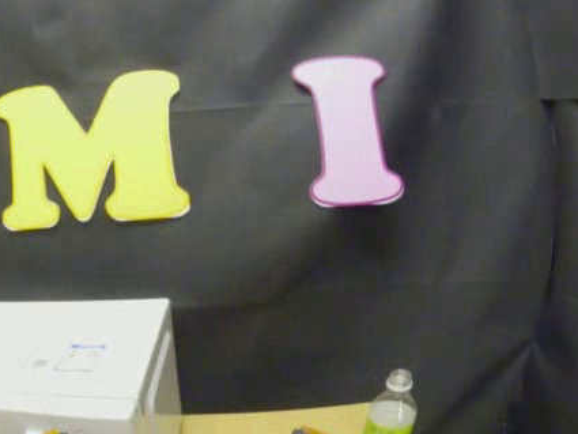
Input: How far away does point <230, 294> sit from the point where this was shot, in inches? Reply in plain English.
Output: The camera sees point <230, 294> at a depth of 30.3 inches.
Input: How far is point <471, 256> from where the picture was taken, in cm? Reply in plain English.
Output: From the lens, point <471, 256> is about 81.5 centimeters away.
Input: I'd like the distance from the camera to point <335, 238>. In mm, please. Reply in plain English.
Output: Point <335, 238> lies at roughly 782 millimeters from the camera.
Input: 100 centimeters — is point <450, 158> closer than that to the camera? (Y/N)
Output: Y.
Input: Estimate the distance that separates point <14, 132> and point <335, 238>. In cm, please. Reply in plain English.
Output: The real-world distance between point <14, 132> and point <335, 238> is approximately 62.5 centimeters.
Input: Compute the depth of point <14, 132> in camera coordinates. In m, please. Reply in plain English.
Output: Looking through the camera, point <14, 132> is about 0.671 meters away.
